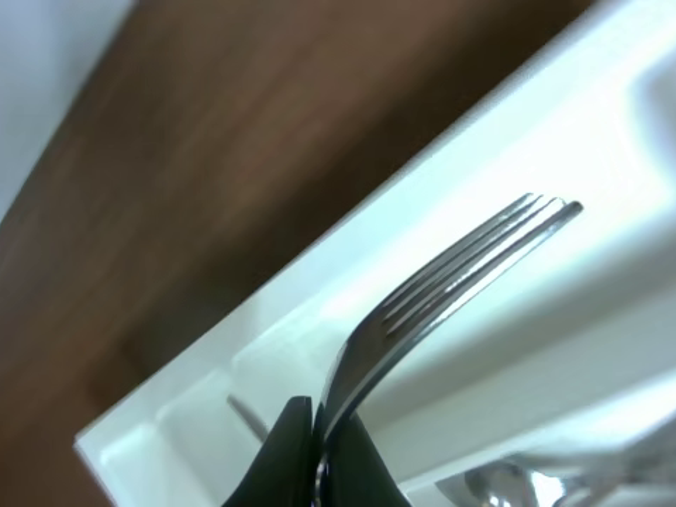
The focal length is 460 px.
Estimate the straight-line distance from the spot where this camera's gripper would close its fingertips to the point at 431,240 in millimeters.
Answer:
154

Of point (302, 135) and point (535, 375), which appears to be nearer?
point (535, 375)

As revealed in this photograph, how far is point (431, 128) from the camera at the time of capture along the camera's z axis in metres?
0.226

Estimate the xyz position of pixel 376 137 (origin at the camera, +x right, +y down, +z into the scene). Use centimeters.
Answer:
(2.0, -6.0, 23.9)

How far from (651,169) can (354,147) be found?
0.133 meters

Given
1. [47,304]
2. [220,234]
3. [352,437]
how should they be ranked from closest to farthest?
[352,437] < [220,234] < [47,304]

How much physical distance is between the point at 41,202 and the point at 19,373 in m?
0.186

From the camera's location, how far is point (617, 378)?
19.3cm

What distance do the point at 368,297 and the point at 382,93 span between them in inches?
4.29

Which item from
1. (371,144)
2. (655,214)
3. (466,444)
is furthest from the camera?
(371,144)

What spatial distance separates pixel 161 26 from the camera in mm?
281

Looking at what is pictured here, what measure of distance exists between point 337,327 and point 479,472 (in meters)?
0.108

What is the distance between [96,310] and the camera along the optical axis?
0.360 m

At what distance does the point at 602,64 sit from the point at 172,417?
301mm

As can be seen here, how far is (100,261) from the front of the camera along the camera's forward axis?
1.135 ft

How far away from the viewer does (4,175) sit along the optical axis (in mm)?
348

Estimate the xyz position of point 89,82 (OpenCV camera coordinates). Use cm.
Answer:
(-17.7, -12.2, 31.4)

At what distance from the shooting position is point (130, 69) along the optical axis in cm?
29.7

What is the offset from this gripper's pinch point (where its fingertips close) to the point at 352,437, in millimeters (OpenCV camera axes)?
(7, -5, -21)

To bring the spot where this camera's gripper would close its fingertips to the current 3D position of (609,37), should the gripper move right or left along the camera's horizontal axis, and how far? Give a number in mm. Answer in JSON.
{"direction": "right", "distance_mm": 92}

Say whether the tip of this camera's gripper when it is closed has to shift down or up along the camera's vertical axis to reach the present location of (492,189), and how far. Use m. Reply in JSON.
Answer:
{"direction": "up", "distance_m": 0.064}

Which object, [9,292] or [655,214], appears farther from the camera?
[9,292]

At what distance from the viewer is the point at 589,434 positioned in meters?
0.225

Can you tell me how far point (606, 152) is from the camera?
199 millimetres

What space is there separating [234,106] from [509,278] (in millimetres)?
181

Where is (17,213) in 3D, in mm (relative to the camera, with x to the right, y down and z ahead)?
(-278, -35, 380)

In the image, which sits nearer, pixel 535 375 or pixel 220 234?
pixel 535 375
